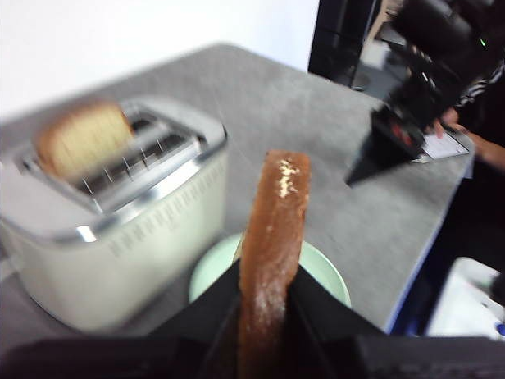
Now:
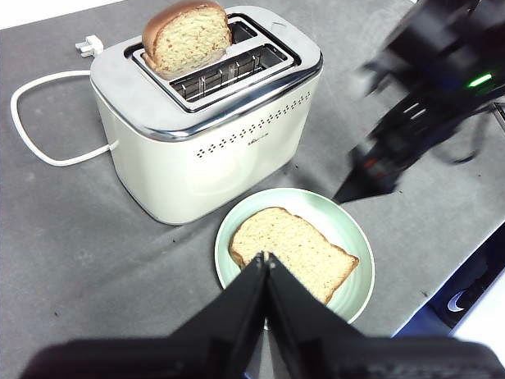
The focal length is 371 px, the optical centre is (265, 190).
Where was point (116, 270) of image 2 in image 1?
out of view
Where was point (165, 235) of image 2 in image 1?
hidden
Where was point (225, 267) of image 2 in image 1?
hidden
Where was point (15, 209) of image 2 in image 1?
out of view
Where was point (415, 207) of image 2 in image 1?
[349, 252]
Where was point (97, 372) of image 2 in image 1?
on the gripper
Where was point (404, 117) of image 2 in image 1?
moved
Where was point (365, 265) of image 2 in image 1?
hidden
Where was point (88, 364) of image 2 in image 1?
on the gripper
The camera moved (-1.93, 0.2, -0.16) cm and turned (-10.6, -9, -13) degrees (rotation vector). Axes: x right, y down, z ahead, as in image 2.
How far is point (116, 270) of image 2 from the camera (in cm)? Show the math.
In image 1: out of view, so can't triangulate
Depth by eye: about 44.5 cm
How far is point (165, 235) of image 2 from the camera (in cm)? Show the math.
In image 1: hidden, so can't triangulate
Depth by eye: about 48.0 cm
